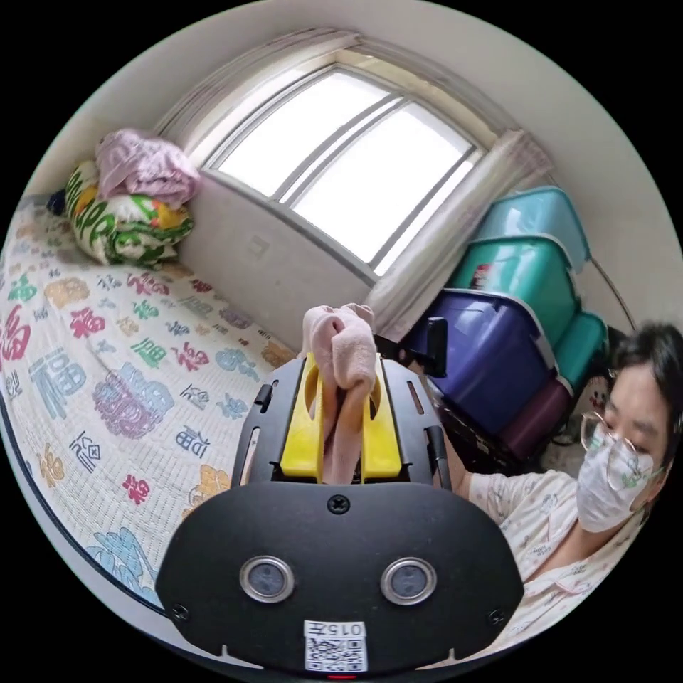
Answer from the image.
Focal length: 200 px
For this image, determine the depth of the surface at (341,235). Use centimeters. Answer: about 129.1 centimetres
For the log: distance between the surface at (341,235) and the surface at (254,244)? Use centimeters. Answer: about 61.1 centimetres
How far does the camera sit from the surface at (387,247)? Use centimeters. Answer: about 131.8 centimetres
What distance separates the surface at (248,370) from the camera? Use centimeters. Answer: about 80.2 centimetres
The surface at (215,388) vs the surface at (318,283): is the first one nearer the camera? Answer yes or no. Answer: yes
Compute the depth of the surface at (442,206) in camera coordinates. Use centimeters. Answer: about 99.6 centimetres
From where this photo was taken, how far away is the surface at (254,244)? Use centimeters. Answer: about 102.1 centimetres
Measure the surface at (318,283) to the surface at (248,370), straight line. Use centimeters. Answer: about 62.9 centimetres
